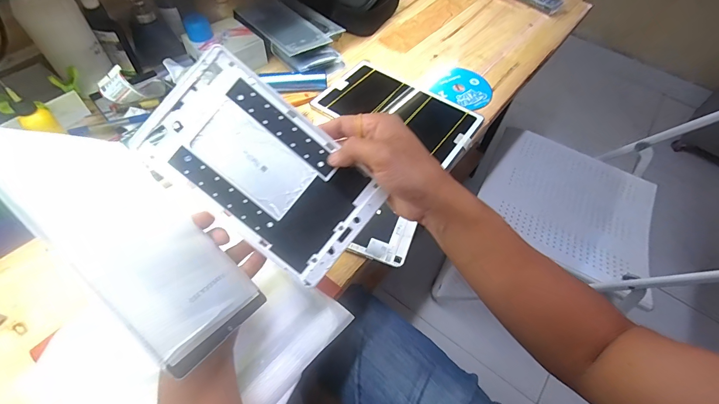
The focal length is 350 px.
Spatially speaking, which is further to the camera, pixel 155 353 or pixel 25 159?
pixel 25 159

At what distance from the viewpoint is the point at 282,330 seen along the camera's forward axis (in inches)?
14.35

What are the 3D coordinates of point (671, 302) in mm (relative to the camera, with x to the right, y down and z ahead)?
(1004, 323, 1127)

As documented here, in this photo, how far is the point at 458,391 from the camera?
0.48 meters

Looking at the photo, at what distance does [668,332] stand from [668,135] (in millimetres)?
713

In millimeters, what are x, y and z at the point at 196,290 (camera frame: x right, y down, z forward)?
(-127, 69, 273)

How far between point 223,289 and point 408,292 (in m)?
0.87

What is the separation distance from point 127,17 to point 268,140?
0.42 metres

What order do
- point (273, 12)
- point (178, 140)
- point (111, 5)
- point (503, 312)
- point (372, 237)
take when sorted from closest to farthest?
point (178, 140) < point (503, 312) < point (372, 237) < point (111, 5) < point (273, 12)

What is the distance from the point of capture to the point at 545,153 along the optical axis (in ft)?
2.92

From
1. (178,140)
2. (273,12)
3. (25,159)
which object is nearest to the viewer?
(25,159)

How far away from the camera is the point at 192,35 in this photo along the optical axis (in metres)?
0.56

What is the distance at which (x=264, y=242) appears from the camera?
325mm

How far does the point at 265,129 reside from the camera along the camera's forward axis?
1.049 feet

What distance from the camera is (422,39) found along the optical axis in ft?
2.31

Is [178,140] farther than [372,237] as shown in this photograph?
No

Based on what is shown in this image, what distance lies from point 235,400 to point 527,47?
0.76 m

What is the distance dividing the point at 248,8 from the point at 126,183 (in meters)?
0.47

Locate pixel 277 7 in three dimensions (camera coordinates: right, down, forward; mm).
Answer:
(-147, -347, 624)

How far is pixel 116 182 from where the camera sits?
0.28m

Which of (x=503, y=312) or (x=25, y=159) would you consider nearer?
(x=25, y=159)

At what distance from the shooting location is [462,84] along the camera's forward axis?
0.62 m

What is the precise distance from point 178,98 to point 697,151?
1898 millimetres
